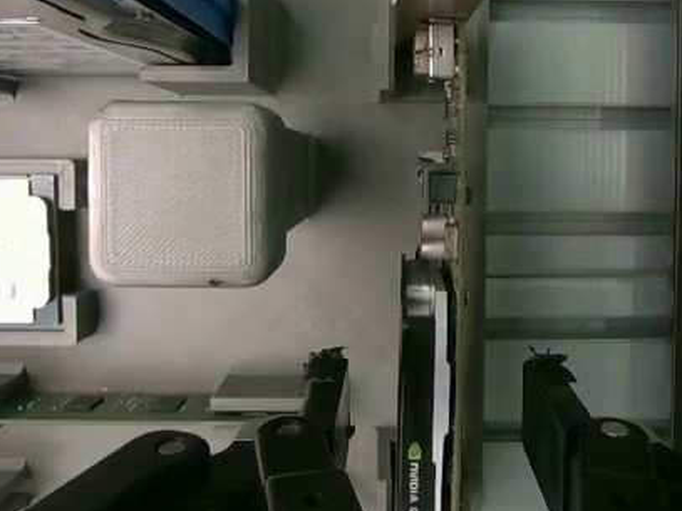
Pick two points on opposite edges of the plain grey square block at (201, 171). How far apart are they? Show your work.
True size ≈ 2.8 cm
Edges: (201, 103), (201, 285)
Size in the image = 285 - 103 = 182 px
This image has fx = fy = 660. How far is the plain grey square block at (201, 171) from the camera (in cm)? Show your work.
Distance from the camera = focal length × true size / size in the image = 660 × 2.8 / 182 = 10.2 cm
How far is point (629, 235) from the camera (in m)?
0.25
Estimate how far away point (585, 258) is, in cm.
24.8
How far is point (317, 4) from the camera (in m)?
0.24
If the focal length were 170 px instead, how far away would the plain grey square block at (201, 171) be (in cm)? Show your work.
Distance from the camera = focal length × true size / size in the image = 170 × 2.8 / 182 = 2.6 cm
